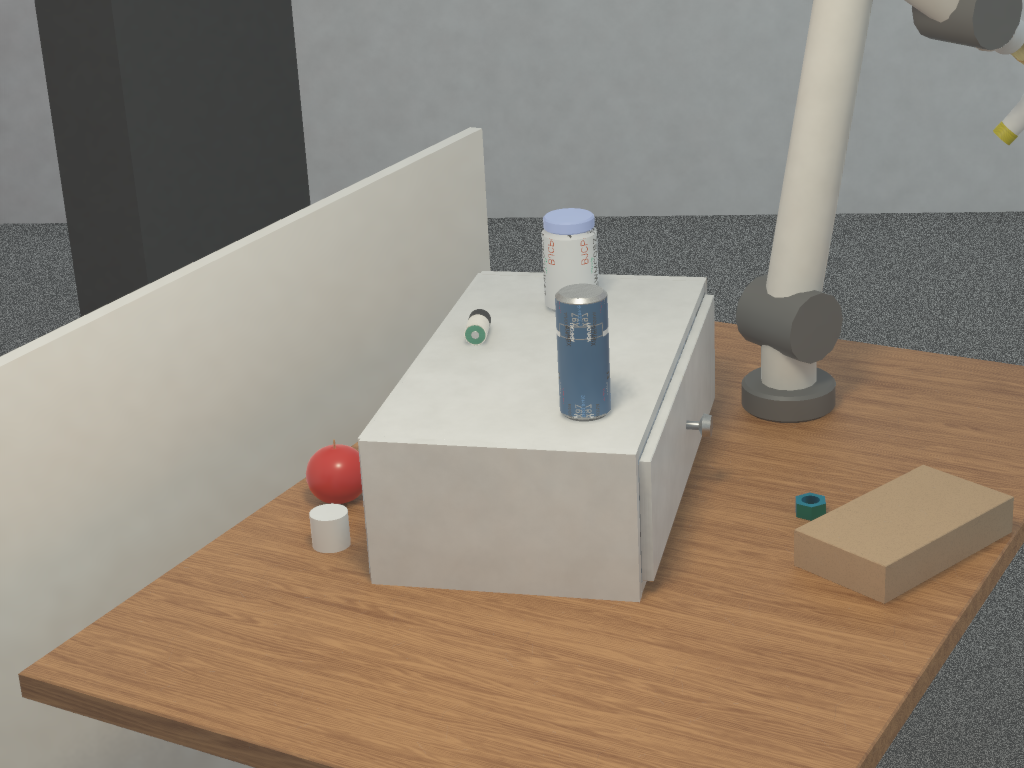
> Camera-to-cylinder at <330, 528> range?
About 2.05 metres
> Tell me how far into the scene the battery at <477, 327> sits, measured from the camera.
About 2.15 metres
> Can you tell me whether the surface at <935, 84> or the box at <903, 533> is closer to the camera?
The box at <903, 533>
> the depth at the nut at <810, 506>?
About 2.07 metres
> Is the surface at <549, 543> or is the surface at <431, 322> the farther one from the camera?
The surface at <431, 322>
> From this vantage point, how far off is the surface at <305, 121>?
About 5.20 metres
